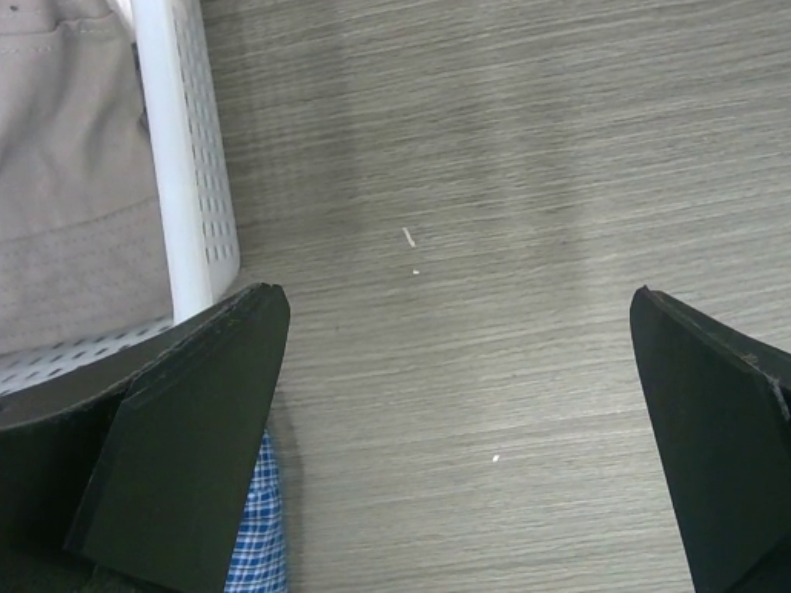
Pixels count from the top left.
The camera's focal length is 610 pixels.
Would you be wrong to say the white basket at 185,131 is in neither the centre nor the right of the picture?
no

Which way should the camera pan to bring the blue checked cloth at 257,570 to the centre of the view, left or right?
left

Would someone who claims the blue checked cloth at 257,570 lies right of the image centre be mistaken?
yes

